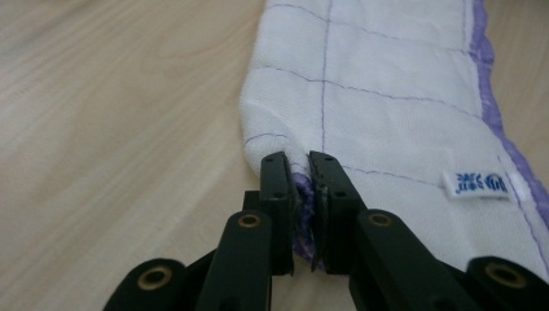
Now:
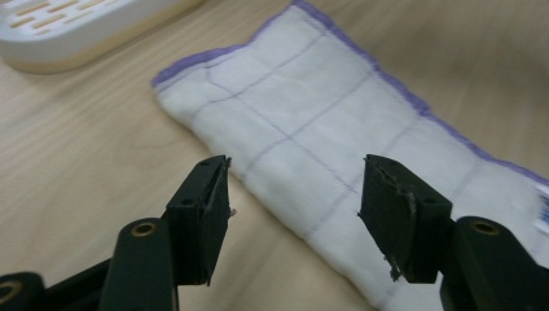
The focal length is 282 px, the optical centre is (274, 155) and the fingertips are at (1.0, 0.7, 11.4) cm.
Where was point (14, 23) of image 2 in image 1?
out of view
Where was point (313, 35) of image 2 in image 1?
out of view
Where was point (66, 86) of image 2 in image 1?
[78, 3]
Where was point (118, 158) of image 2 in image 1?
[144, 68]
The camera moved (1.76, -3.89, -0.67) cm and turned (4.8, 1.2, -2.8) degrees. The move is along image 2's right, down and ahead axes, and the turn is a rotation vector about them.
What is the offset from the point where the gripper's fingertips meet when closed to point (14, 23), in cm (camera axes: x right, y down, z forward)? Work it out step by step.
Same point in image 1: out of view, so can't triangulate
Depth ≈ 18.3 cm
Right of the camera = (x - centre x) · depth / focal length = (14 - 274) · 18.3 / 282 = -16.9 cm
Down from the camera = (y - centre y) · depth / focal length = (23 - 155) · 18.3 / 282 = -8.6 cm
From the fingertips = (right, down, depth) - fingertips = (-16.9, -8.6, 18.3) - (1.0, 0.7, 11.4) = (-17.9, -9.3, 6.9) cm
Is that point where the fingertips would close? no
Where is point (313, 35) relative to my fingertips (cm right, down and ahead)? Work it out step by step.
Same point in image 1: out of view, so can't triangulate
Depth ≈ 22.2 cm
Right of the camera = (x - centre x) · depth / focal length = (313 - 274) · 22.2 / 282 = 3.1 cm
Down from the camera = (y - centre y) · depth / focal length = (35 - 155) · 22.2 / 282 = -9.4 cm
From the fingertips = (right, down, depth) - fingertips = (3.1, -9.4, 22.2) - (1.0, 0.7, 11.4) = (2.1, -10.1, 10.8) cm
Is that point where the fingertips would close? no
